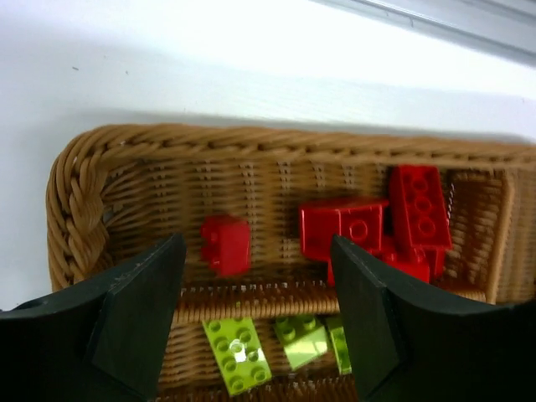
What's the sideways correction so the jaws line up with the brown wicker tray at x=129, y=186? left: 8.4 centimetres
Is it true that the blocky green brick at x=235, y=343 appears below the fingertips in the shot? yes
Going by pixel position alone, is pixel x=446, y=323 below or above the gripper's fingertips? below
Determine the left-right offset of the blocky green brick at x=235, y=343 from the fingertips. left: 1.7 centimetres
